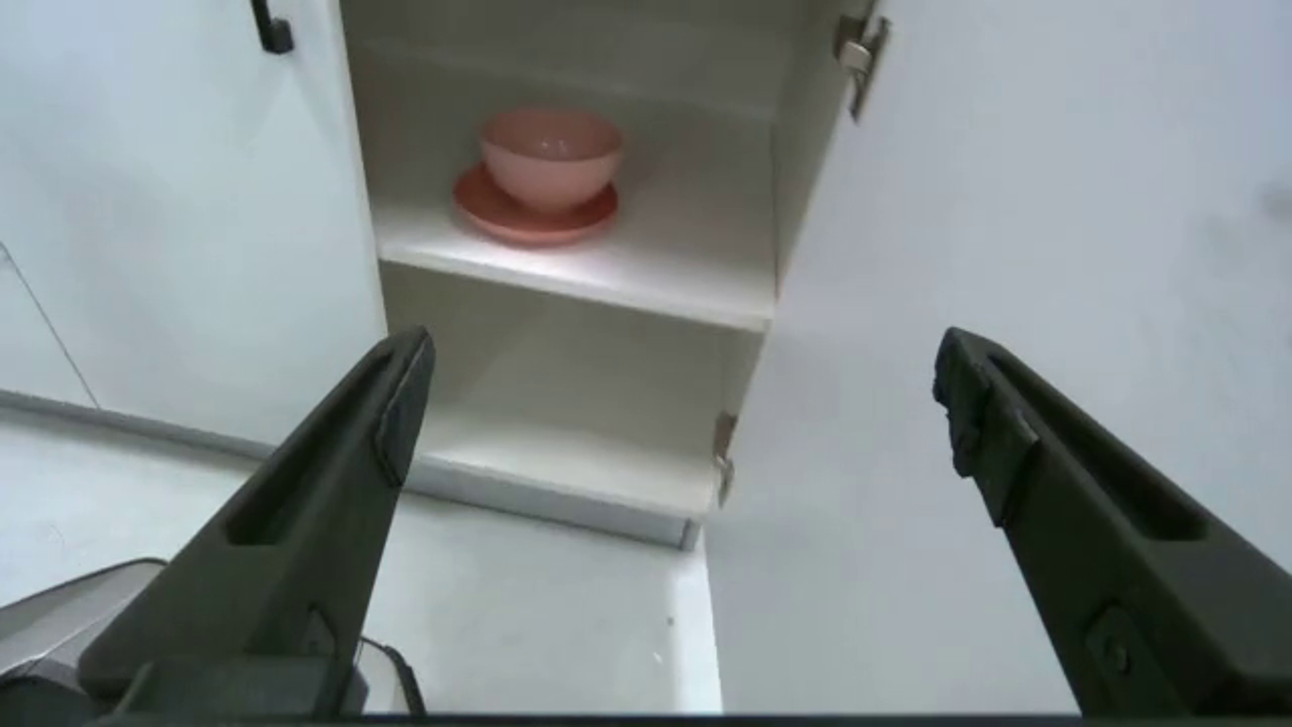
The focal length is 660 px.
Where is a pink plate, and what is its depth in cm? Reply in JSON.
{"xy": [527, 229], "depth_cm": 60.3}
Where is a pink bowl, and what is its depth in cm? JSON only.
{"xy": [535, 178], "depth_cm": 60.1}
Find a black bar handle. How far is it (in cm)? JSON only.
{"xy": [271, 39], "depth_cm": 44.4}
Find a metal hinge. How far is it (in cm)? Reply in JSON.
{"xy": [858, 47], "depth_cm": 40.6}
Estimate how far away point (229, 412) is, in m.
0.739
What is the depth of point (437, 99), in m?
0.795
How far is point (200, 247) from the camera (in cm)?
59.3
